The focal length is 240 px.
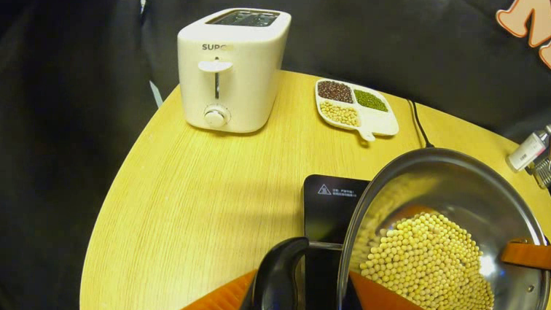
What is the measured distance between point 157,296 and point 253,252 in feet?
0.359

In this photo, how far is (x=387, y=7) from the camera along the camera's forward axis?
12.13 inches

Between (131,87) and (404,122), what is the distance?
0.596 meters

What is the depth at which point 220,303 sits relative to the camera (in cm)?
9.0

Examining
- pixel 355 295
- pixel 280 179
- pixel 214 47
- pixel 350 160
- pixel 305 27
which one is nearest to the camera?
pixel 355 295

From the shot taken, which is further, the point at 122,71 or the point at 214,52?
the point at 122,71

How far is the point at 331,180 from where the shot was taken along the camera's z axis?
0.223 meters

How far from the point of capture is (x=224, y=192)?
246 mm

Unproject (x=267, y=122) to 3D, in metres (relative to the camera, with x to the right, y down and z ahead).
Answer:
(-0.013, -0.054, 0.335)

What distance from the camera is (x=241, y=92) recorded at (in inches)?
10.02

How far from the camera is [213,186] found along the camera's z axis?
9.82 inches

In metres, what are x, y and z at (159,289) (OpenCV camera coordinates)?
(-0.114, 0.135, 0.162)

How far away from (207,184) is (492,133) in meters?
0.780

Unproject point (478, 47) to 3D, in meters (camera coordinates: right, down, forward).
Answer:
(0.413, -0.281, 0.298)

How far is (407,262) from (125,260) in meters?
0.269

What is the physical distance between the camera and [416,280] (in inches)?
5.89

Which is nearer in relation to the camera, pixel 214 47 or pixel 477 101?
pixel 214 47

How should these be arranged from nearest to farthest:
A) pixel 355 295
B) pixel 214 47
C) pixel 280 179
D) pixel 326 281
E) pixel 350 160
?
pixel 355 295
pixel 326 281
pixel 214 47
pixel 280 179
pixel 350 160

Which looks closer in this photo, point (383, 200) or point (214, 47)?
point (383, 200)

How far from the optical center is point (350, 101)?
0.386 meters

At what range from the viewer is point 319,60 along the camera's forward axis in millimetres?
430

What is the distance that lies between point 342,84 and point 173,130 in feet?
1.033

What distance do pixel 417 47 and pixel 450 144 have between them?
240mm
